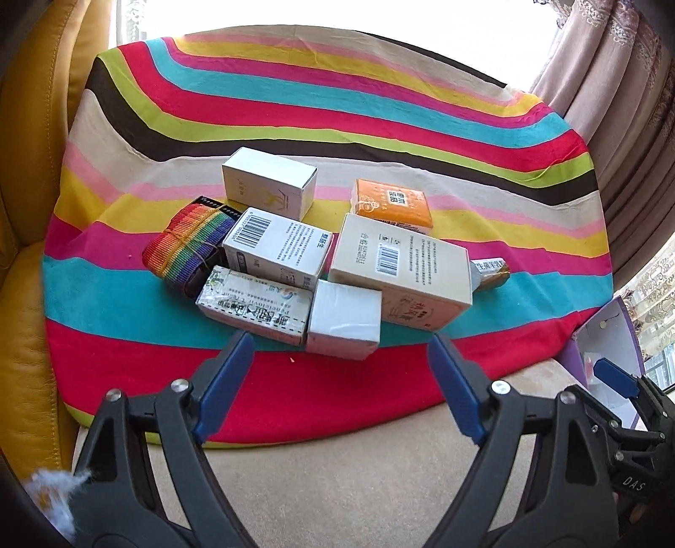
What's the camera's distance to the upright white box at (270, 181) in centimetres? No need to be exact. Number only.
21
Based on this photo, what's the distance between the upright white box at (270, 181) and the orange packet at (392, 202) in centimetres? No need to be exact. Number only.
11
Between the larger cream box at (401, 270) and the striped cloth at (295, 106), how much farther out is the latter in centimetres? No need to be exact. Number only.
21
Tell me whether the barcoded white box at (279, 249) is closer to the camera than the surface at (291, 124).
Yes
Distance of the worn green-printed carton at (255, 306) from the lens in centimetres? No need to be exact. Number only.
16
